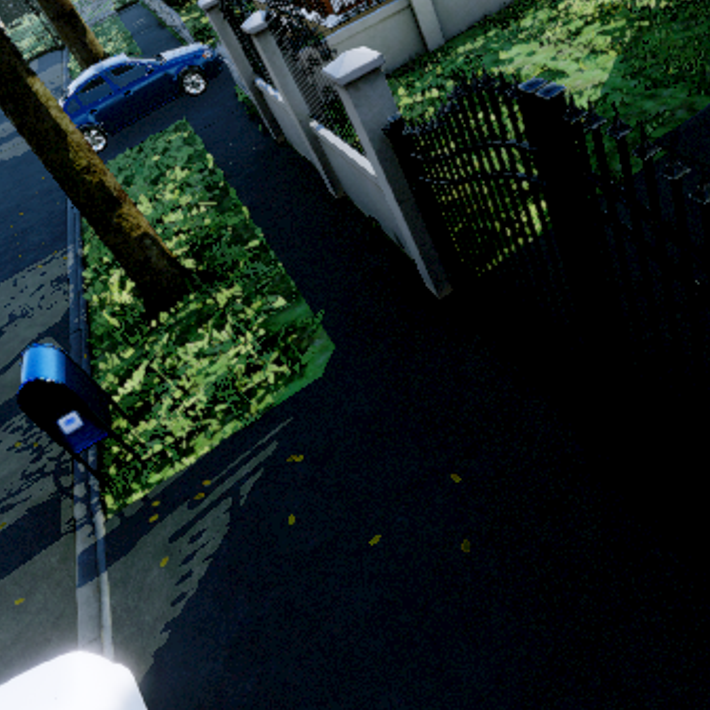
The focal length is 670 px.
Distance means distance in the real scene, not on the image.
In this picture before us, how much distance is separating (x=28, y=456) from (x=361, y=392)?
434cm

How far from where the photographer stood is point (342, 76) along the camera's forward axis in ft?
18.2

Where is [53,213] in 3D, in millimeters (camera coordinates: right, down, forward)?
(-6177, -2962, 15119)

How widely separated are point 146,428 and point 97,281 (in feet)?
14.0

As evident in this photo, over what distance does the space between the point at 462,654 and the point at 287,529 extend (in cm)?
195

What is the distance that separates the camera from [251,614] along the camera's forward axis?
5.24m

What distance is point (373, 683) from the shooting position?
4.37 m

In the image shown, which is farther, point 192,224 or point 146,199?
point 146,199

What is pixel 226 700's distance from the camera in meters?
4.84

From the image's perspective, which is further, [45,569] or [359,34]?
[359,34]

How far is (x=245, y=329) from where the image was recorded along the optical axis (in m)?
8.26

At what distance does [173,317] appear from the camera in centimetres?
931

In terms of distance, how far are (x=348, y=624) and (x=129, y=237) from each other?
19.6ft

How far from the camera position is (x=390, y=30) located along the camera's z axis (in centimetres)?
1220

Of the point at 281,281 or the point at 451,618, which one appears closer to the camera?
the point at 451,618

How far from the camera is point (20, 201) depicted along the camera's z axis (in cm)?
1685

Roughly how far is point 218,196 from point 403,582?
8.56 meters

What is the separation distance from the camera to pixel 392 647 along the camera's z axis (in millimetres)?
4478

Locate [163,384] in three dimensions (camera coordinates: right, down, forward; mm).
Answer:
(-2144, 340, 8147)

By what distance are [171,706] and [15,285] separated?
9735 mm

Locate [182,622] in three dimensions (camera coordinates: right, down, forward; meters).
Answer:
(-1.31, 2.10, 5.54)

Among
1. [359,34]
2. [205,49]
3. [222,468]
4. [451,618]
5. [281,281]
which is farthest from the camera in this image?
[205,49]

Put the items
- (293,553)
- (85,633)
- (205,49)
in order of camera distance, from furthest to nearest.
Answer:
(205,49) → (85,633) → (293,553)
